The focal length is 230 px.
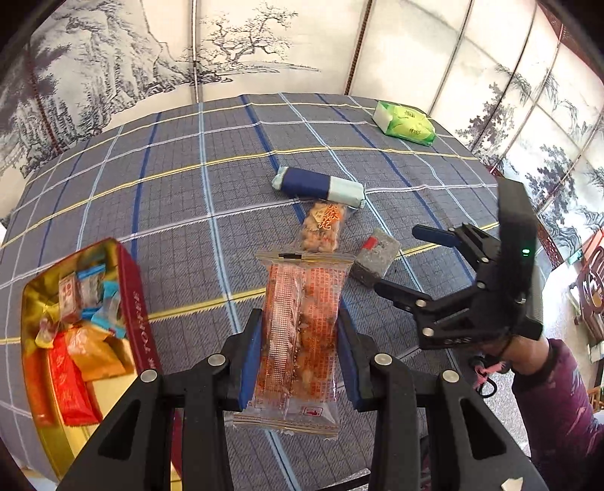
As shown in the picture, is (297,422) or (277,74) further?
(277,74)

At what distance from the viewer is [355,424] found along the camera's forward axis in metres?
0.167

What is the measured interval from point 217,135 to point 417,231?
36.1 cm

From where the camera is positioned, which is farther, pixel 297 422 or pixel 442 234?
pixel 442 234

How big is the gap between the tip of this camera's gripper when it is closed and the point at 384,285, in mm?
96

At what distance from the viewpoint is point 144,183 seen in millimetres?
281

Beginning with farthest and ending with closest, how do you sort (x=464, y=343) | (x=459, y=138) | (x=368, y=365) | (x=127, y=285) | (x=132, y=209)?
(x=459, y=138) > (x=132, y=209) > (x=127, y=285) > (x=464, y=343) > (x=368, y=365)

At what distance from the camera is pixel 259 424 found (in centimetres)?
9.1

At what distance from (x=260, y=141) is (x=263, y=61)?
1.310 ft

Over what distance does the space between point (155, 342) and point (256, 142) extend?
33.5 centimetres

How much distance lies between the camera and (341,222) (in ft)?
0.860

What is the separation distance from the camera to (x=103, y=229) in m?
0.231

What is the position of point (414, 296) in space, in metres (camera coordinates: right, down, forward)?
(0.092, 0.032, 0.170)

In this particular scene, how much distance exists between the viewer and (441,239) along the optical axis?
0.225 meters

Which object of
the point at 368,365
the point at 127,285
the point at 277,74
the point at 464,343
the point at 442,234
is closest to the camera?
the point at 368,365

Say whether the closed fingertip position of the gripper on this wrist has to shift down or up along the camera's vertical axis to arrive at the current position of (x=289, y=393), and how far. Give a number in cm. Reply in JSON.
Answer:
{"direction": "down", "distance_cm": 2.9}

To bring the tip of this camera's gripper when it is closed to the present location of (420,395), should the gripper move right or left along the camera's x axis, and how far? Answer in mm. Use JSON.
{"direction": "right", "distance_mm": 41}

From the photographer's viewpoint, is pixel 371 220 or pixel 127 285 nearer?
pixel 127 285

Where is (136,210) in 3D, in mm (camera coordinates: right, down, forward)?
(-223, -64, 254)

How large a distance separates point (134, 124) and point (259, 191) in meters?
0.416

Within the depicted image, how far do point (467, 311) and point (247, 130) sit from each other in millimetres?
426

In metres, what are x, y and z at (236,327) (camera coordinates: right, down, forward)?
(-0.059, 0.065, 0.203)

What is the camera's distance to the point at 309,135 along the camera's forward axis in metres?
0.389

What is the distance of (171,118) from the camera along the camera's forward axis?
1.295ft

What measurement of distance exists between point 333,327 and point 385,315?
143mm

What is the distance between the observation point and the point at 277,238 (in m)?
0.260

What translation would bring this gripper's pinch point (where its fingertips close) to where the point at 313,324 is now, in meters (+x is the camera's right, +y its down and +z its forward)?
(0.007, -0.002, -0.022)
